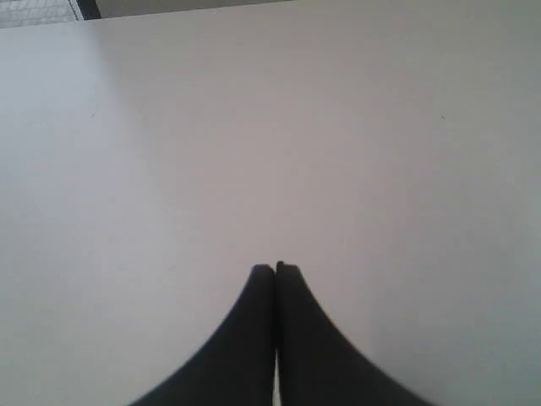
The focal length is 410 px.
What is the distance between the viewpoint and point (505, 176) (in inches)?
12.77

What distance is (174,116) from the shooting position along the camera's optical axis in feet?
1.436

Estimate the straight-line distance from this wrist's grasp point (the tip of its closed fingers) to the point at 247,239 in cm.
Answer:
18.1

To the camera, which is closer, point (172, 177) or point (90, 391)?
point (90, 391)

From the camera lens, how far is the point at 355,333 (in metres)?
0.237

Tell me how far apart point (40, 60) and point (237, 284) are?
481 mm

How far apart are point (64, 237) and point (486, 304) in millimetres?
292

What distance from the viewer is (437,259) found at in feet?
0.890

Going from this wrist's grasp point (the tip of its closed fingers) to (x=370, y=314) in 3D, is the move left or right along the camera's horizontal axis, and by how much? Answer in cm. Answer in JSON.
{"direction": "right", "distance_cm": 5.8}

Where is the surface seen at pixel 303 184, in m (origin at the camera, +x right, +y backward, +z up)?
(0.028, -0.338, 0.000)

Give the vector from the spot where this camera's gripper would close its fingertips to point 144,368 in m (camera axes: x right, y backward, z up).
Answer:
(-0.070, -0.114, -0.070)

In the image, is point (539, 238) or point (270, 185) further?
point (270, 185)

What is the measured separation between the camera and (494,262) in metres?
0.266

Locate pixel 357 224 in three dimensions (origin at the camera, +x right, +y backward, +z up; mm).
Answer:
(64, -301, -29)

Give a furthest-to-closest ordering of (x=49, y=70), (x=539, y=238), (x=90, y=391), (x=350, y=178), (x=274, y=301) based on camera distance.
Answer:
(x=49, y=70), (x=350, y=178), (x=539, y=238), (x=90, y=391), (x=274, y=301)

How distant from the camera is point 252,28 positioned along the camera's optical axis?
1.937ft

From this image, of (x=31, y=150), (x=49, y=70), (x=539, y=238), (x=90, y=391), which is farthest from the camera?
(x=49, y=70)

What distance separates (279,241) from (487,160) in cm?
18.5

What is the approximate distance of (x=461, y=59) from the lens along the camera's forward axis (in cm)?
46.9

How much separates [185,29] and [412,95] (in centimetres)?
35.2

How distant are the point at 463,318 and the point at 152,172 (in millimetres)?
265

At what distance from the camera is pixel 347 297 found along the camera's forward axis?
0.837 ft

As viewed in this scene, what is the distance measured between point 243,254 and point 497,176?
205mm

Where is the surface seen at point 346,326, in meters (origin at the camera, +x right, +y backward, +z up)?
(0.044, -0.241, -0.082)

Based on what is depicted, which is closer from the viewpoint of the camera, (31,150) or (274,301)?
(274,301)

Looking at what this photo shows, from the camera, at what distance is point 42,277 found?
28.9 centimetres

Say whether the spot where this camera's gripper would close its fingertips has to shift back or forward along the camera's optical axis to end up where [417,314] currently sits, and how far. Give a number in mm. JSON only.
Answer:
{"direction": "forward", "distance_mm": 123}
